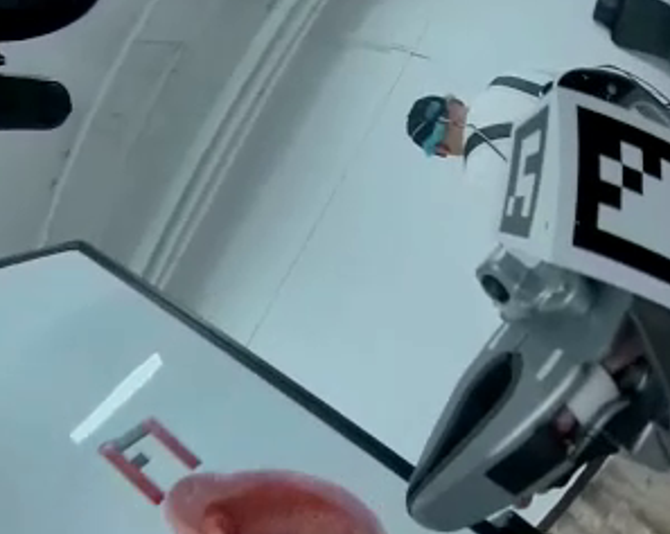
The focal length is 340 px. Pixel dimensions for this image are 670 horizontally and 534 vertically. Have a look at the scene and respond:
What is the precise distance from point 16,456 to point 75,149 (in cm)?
235.5

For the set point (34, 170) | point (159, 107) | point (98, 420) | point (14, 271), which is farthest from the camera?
point (159, 107)

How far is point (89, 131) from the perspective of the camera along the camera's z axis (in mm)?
1828

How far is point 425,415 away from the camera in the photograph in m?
1.92

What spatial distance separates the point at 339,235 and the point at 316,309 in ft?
1.52

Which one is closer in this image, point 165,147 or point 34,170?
point 34,170

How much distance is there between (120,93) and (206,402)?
95.79 inches

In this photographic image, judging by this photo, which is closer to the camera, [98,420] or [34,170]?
[98,420]

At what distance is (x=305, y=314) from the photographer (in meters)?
2.11

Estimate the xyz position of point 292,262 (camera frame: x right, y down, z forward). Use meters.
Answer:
(-0.259, -0.032, 2.181)

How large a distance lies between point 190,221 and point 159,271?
0.36 metres

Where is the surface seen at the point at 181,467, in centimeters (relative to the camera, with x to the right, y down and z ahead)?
(-8.8, 12.1, 16.7)

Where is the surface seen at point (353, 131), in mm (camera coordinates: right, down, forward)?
(136, -832, 2242)

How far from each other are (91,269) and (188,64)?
2269 mm

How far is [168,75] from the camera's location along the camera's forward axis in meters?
2.04

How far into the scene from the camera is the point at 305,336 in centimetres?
208.7

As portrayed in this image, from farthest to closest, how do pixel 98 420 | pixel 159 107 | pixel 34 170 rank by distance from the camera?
pixel 159 107, pixel 34 170, pixel 98 420

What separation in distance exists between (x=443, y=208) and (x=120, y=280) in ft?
6.49

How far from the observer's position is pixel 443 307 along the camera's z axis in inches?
78.44

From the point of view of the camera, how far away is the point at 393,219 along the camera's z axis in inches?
83.55

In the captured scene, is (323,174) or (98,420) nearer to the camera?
(98,420)

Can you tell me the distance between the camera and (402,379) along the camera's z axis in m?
1.97

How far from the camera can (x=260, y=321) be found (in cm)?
215.0
